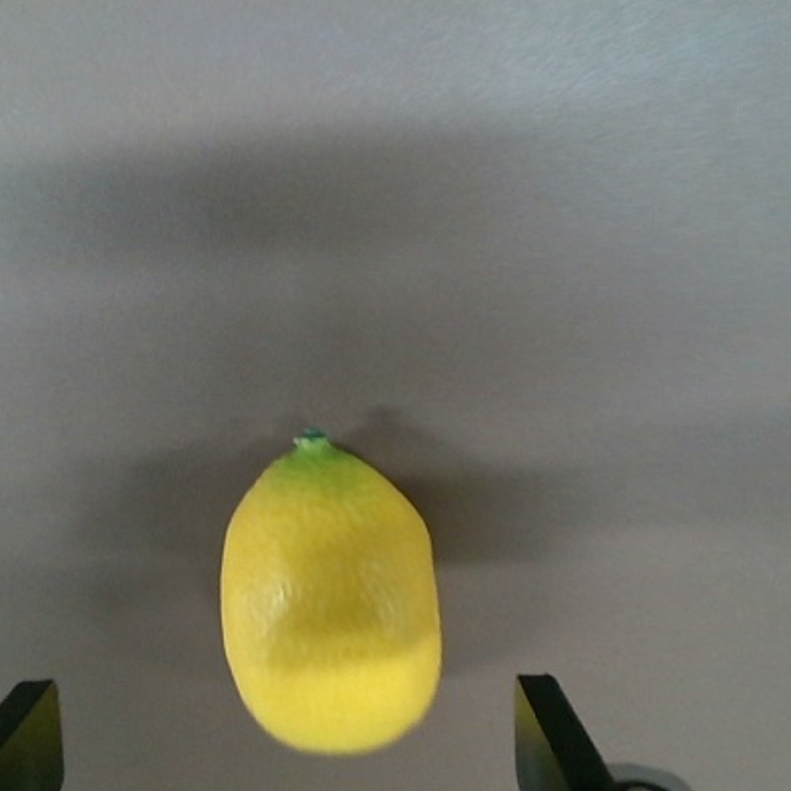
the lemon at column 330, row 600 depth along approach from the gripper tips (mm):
31
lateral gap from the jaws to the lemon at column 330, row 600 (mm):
right 9
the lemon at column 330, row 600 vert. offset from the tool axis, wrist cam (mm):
up 8
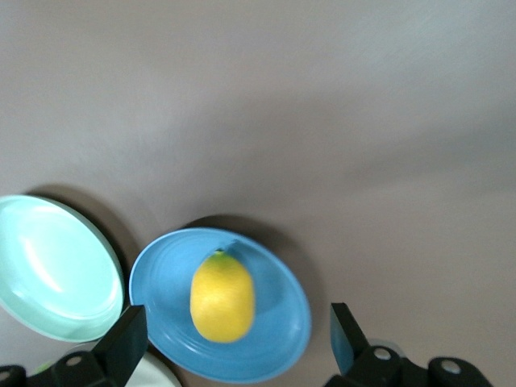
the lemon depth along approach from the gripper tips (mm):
118
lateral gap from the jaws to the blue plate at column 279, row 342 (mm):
right 33
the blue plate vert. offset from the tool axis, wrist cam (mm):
down 121
